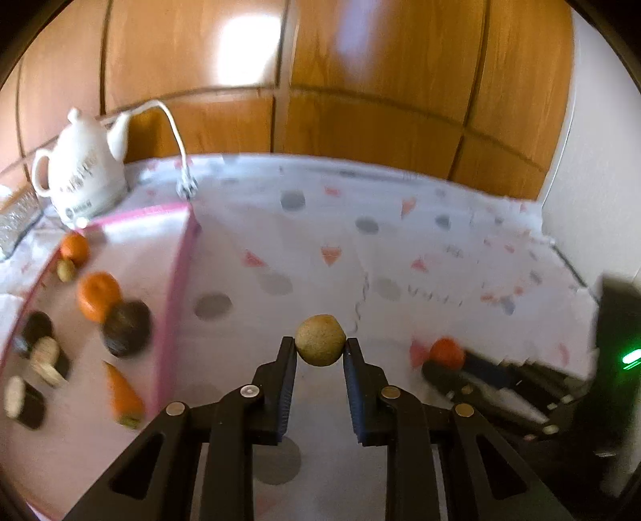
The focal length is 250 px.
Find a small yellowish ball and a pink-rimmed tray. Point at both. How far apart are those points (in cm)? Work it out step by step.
Small yellowish ball: pixel (319, 339), depth ~ 11.0 cm
Pink-rimmed tray: pixel (143, 247), depth ~ 21.4 cm
Gap across the image ~ 19.7 cm
Depth gap = 21.4 - 11.0 = 10.4 cm
Straight-line distance = sqrt(gap across the image**2 + depth gap**2) = sqrt(19.7**2 + 10.4**2) = 22.3 cm
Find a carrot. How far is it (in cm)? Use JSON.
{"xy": [127, 407], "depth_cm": 9.1}
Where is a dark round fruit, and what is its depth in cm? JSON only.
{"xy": [127, 324], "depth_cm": 12.4}
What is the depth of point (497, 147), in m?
0.401
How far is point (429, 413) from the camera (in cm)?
6.7
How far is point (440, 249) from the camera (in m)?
0.293
